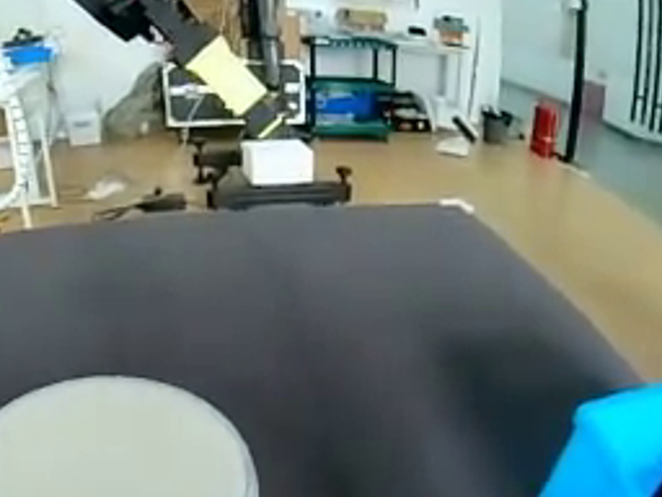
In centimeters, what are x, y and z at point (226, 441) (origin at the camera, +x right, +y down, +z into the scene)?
(-1.5, 2.8, 7.5)

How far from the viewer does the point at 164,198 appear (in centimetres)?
270.3

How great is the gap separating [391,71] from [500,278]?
401.3cm

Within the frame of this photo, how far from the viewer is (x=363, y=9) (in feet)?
14.108

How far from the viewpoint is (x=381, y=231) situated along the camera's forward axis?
0.623 metres

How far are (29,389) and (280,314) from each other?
0.686 feet

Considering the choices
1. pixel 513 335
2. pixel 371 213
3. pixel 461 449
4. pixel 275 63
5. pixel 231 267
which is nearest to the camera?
pixel 461 449

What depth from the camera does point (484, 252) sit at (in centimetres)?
61.3

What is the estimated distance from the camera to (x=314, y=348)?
41.3 cm

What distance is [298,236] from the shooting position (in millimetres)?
589

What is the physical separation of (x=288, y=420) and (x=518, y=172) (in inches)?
149.79

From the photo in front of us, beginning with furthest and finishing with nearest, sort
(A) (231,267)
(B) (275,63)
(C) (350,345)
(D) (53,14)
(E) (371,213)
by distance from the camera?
1. (D) (53,14)
2. (B) (275,63)
3. (E) (371,213)
4. (A) (231,267)
5. (C) (350,345)

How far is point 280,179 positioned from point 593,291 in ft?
5.112

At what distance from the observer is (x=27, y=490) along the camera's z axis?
0.194 ft

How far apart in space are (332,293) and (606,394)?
10.20 inches

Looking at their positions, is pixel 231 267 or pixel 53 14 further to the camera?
pixel 53 14

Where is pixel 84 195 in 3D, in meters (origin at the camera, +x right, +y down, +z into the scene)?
(-1.306, -0.315, 2.737)

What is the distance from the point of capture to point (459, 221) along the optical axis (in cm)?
68.2

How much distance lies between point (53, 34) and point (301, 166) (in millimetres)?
2478

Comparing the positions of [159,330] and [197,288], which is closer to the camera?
[159,330]

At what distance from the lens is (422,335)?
44.7cm

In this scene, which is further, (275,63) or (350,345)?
(275,63)

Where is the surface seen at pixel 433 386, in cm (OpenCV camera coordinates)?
(7.8, 9.6, 38.8)
